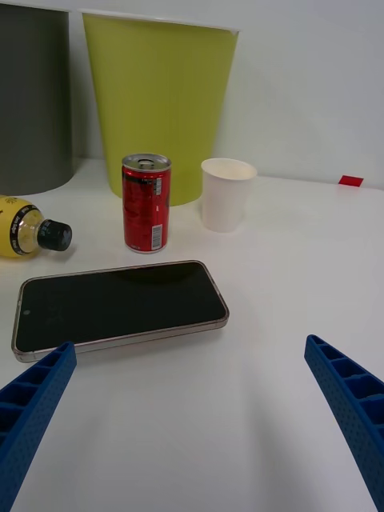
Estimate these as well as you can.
The true width of the slim red can at <146, 204> is 5.0 cm.
The true width of the small white paper cup at <226, 193> is 6.3 cm.
Physically, the slim red can at <146, 204> is about 11.1 cm in length.
At full length, the black smartphone at <118, 304> measures close to 16.3 cm.
The real-world length of the small white paper cup at <226, 193> comes to approximately 10.0 cm.
The small white paper cup at <226, 193> is at a depth of 38.6 cm.
From the lens, the light green bin at <158, 98> is about 37.4 cm away.
